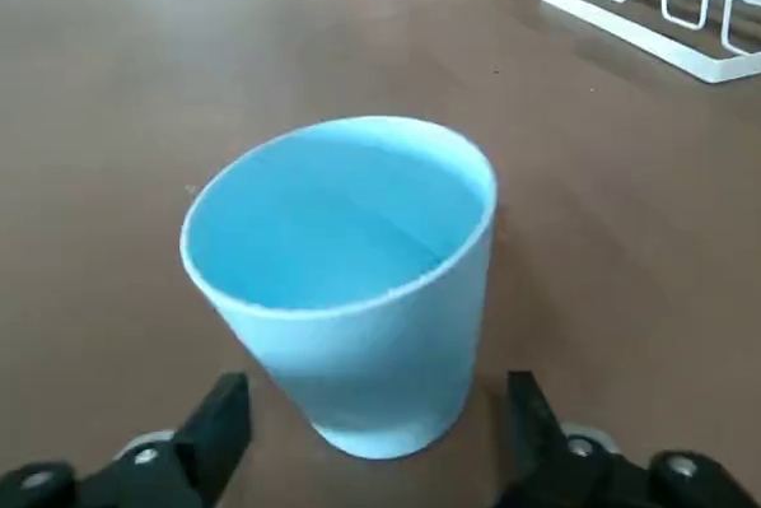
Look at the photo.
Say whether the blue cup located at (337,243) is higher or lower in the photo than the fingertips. Higher
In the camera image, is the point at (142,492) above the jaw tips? No
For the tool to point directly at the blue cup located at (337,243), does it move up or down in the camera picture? Up
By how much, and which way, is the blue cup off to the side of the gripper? Left by 1.5 cm
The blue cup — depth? 16.3 cm
